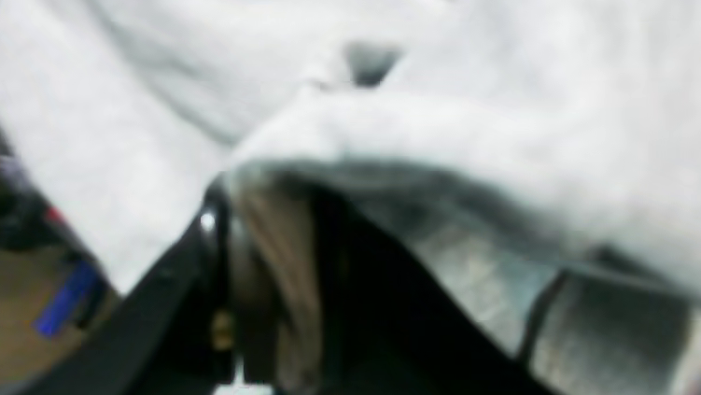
Prompt: Ranking the surface at [103, 349] and the surface at [247, 283] by distance from the camera, which comes out farther?
Response: surface at [247, 283]

Prompt: Relative to the surface at [111, 385], how far back does the surface at [241, 56] sit (centimetres)?
Response: 14.1

Prompt: Of the two, the surface at [151, 362] and the surface at [7, 70], which one is farther back?
Response: surface at [7, 70]

Prompt: depth of the surface at [125, 225]
[centimetres]
Response: 21.0

Prompt: How far does the surface at [103, 349] sit from the surface at [7, 70] (centimetres)?
Response: 21.7

